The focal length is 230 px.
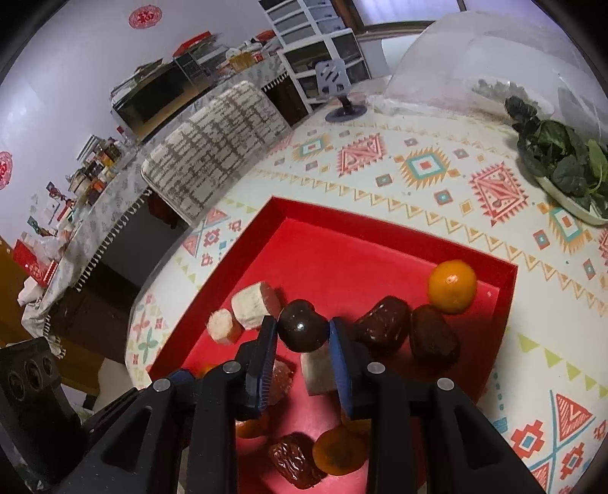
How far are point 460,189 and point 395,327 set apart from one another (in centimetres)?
16.4

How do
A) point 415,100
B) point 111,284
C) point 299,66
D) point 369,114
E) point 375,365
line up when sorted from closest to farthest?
point 375,365
point 415,100
point 369,114
point 299,66
point 111,284

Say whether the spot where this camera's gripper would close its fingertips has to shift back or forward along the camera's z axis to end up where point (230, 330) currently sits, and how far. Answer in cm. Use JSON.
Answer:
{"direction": "forward", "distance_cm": 6.0}

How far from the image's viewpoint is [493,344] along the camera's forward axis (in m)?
0.107

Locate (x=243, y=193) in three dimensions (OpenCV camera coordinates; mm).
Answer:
(-88, -106, 339)

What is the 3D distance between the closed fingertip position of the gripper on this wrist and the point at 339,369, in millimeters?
47

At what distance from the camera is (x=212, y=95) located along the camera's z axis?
2.965 feet

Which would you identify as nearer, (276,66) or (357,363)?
(357,363)

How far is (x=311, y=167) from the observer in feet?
0.989

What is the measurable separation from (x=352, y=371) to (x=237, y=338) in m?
0.147

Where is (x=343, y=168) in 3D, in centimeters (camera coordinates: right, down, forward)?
(5.3, -11.7, 27.3)

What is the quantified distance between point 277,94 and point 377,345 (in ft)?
4.914

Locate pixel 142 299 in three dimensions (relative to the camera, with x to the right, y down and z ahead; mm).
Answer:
(-257, 61, 314)

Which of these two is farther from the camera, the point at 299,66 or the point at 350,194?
the point at 299,66

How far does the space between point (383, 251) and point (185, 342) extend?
208mm

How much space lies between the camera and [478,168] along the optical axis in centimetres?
18.9

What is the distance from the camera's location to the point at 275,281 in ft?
0.714

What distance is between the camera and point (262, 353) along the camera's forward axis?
87 mm

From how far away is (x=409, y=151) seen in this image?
245 millimetres

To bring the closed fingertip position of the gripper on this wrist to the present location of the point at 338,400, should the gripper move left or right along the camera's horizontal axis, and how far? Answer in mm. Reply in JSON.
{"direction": "right", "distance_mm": 25}

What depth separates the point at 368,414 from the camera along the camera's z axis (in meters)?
0.065

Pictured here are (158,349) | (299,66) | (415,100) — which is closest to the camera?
(158,349)

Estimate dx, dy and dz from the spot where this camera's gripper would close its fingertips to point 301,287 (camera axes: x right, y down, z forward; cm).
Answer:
(0.0, -1.4, 7.3)

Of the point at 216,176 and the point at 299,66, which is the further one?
the point at 299,66

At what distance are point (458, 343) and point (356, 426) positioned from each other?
76mm

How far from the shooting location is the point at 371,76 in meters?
1.068

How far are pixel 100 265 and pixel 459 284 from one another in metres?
1.793
